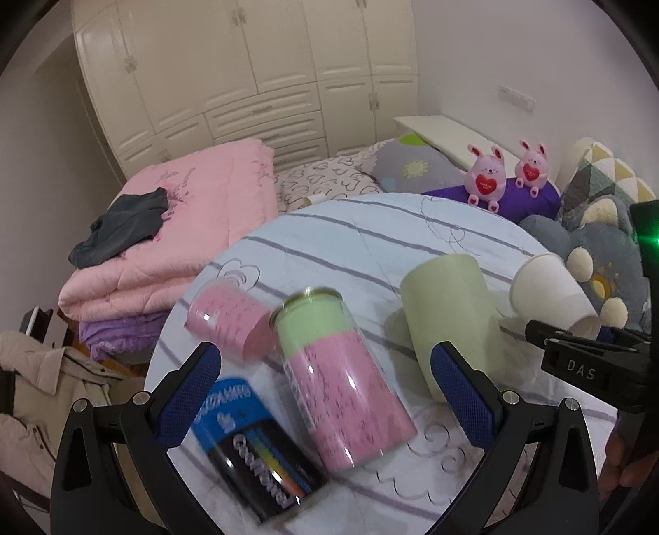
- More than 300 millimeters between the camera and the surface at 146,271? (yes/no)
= yes
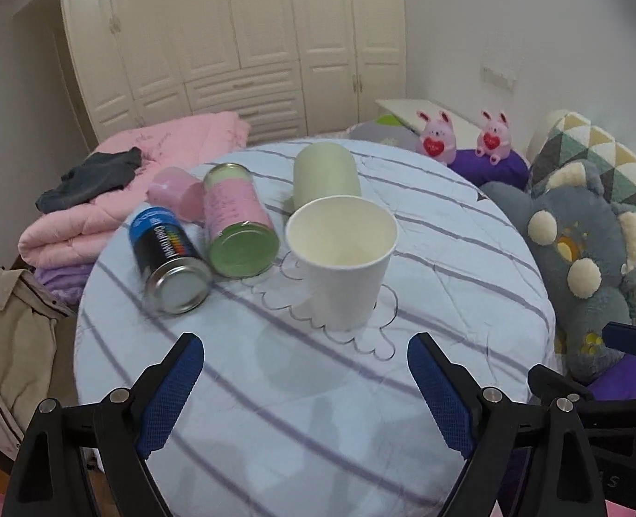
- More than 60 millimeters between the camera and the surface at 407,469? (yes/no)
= yes
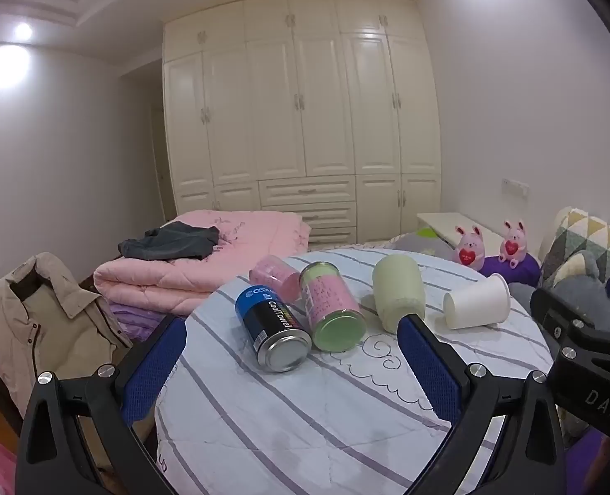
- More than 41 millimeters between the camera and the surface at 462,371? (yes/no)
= yes
